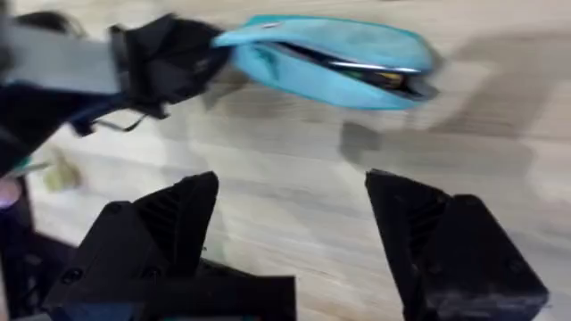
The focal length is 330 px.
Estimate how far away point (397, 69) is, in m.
0.275
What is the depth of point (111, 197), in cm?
61.8
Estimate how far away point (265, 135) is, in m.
0.441
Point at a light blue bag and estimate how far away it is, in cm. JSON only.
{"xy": [274, 40], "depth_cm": 30.0}
